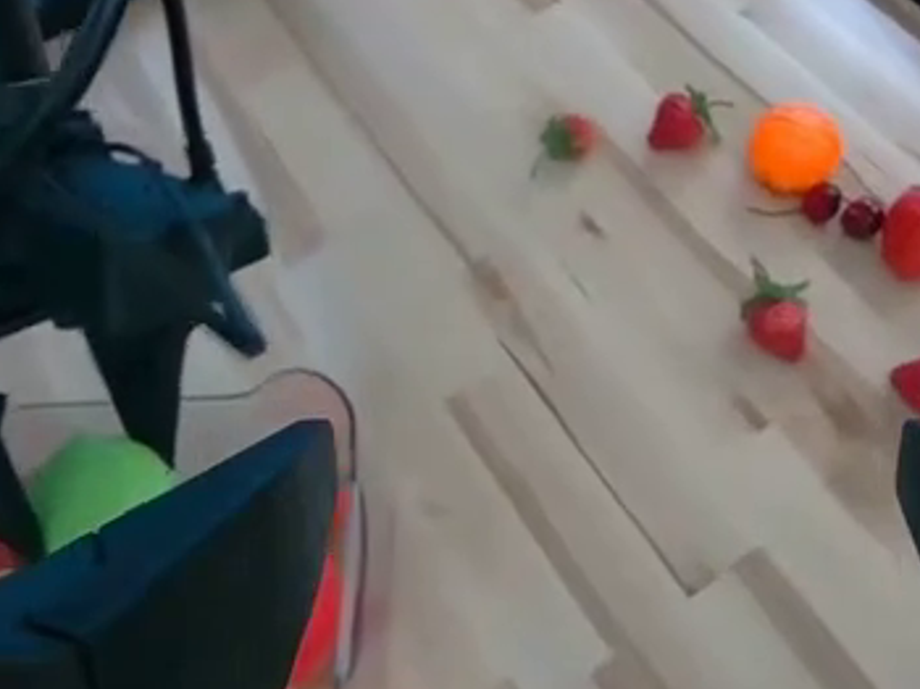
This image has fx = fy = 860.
Tallying items from right to left across the image, does the strawberry located at (679, 130) get tallied before the dark red berry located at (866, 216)?
No
Suppose a calibration error shifted a marker from the strawberry located at (679, 130) to the dark red berry. In which direction is the shift, right or left?
Right
